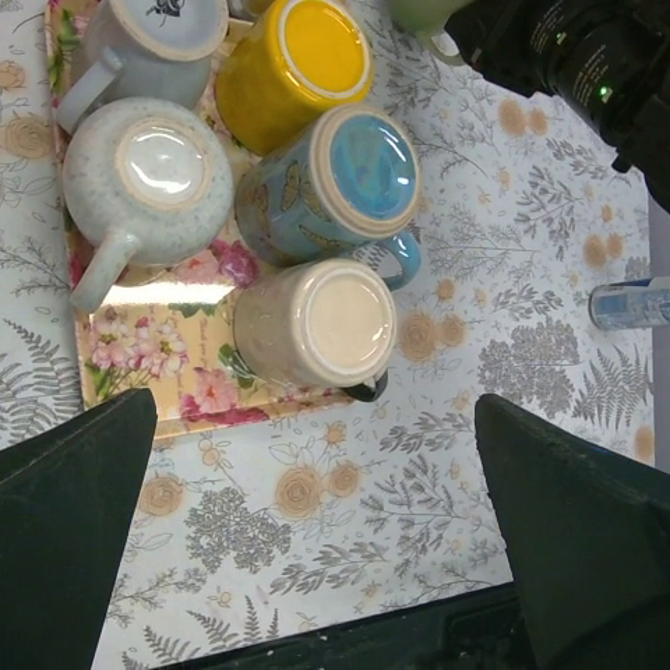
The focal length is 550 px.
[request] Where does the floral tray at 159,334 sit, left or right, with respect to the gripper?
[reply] left
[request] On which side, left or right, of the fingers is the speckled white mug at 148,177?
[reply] left
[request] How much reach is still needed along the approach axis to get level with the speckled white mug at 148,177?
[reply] 6.7 in
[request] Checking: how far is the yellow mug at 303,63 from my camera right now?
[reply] 13.6 in
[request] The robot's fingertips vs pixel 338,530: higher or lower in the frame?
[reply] higher
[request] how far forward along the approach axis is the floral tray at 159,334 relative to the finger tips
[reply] 6.4 in
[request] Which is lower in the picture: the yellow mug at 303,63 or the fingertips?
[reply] the fingertips
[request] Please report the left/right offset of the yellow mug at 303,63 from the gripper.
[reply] 0.4 in left
